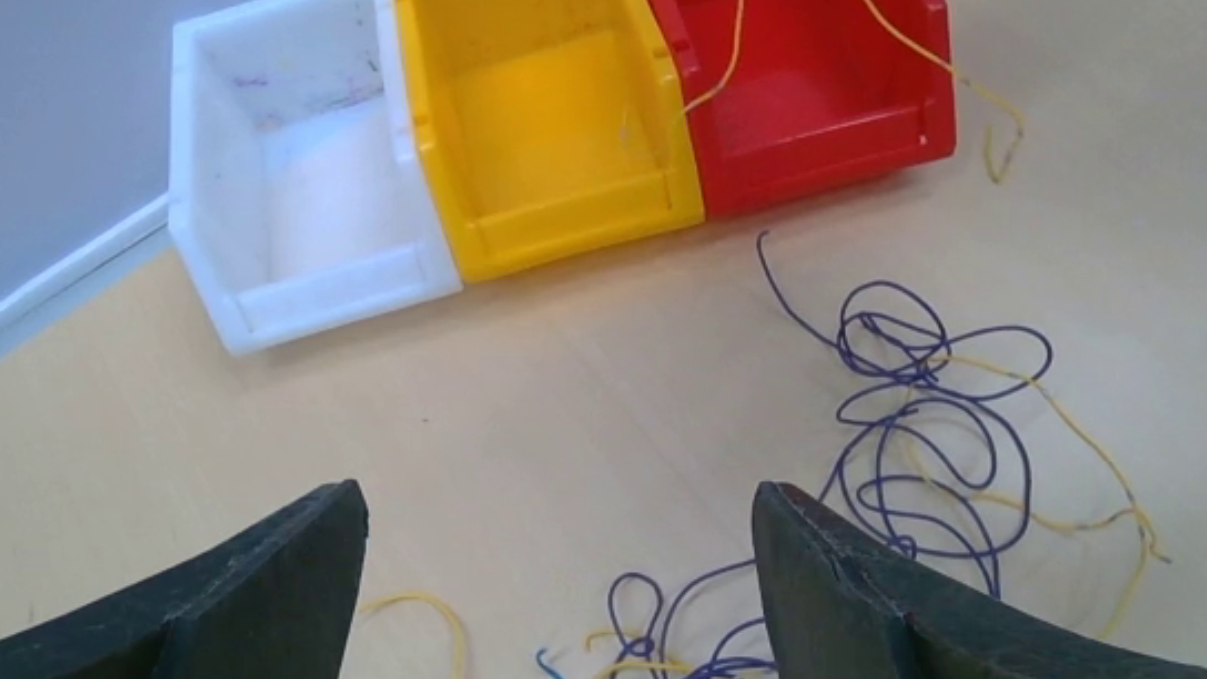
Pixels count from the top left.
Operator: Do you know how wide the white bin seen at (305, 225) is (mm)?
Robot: 119 millimeters
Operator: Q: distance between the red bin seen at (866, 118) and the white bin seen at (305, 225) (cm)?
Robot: 30.2 centimeters
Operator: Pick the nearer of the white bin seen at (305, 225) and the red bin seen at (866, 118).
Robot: the red bin
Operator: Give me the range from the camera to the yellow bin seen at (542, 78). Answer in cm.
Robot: 50.2 centimeters
